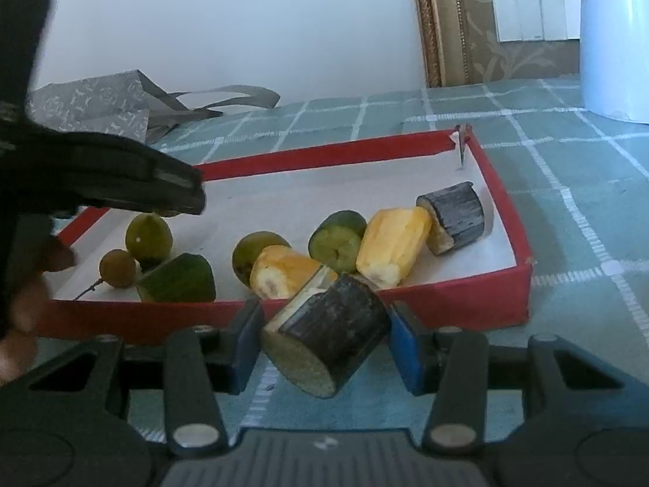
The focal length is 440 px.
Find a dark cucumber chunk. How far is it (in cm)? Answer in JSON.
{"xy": [456, 210], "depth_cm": 23.3}
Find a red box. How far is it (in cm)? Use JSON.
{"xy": [492, 298], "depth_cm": 17.8}
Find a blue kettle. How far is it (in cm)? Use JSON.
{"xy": [639, 62], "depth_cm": 37.2}
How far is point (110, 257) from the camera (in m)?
0.265
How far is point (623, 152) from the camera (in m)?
0.332
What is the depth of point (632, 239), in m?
0.222
